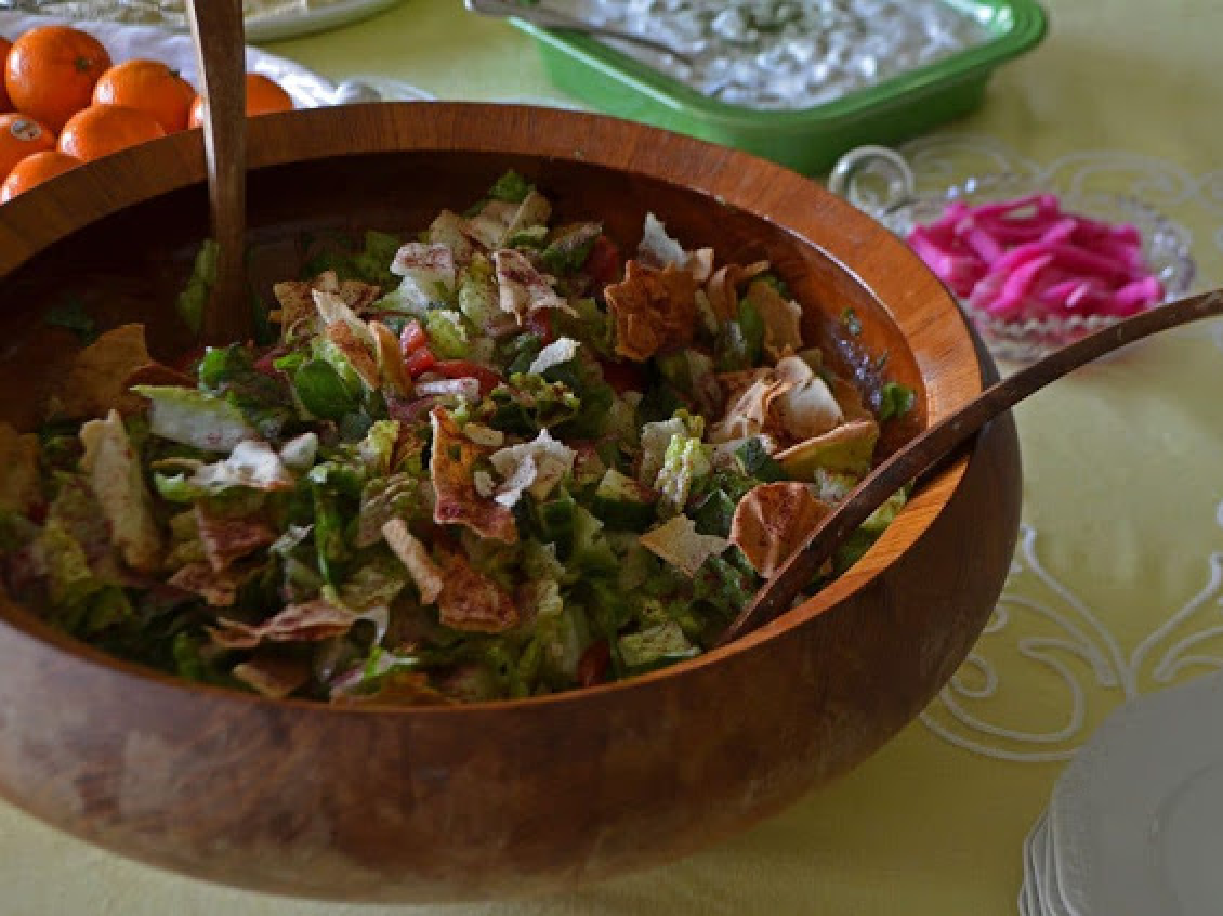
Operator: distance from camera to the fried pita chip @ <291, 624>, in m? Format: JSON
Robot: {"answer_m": 0.777}
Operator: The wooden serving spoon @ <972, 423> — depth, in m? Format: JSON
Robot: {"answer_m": 0.830}
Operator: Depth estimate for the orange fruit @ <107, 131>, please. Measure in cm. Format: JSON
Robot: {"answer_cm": 105.8}
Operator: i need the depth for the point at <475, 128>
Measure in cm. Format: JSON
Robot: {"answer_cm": 95.0}
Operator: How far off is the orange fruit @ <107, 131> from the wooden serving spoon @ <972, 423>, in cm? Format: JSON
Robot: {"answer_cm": 46.5}
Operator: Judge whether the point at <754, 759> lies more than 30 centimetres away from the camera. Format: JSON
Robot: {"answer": true}
